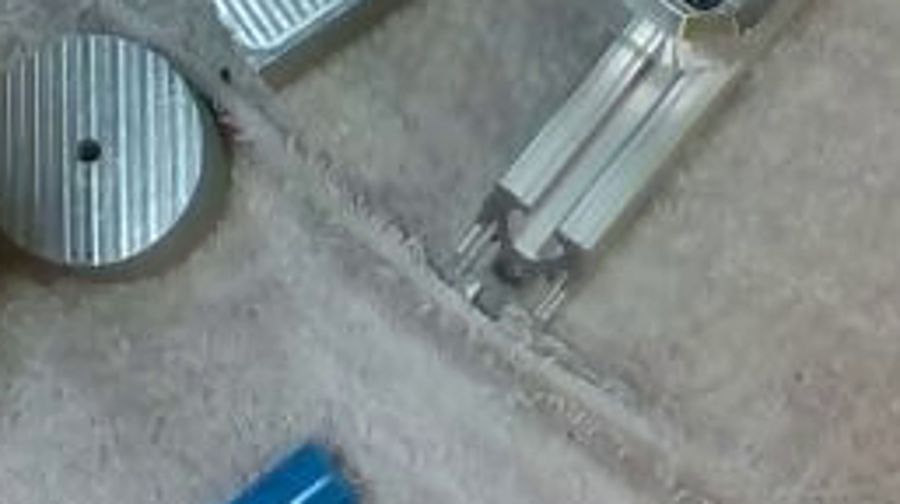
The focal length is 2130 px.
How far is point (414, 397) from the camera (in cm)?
45.5
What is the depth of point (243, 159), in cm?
46.8
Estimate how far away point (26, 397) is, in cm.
46.5
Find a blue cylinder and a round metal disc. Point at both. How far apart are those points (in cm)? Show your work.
Blue cylinder: at (299, 502), depth ≈ 43.9 cm
Round metal disc: at (96, 159), depth ≈ 44.4 cm
Gap across the image ≈ 8.2 cm
Depth gap = 44.4 − 43.9 = 0.5 cm
Total distance = √(gap across the image² + depth gap²) = √(8.2² + 0.5²) = 8.2 cm
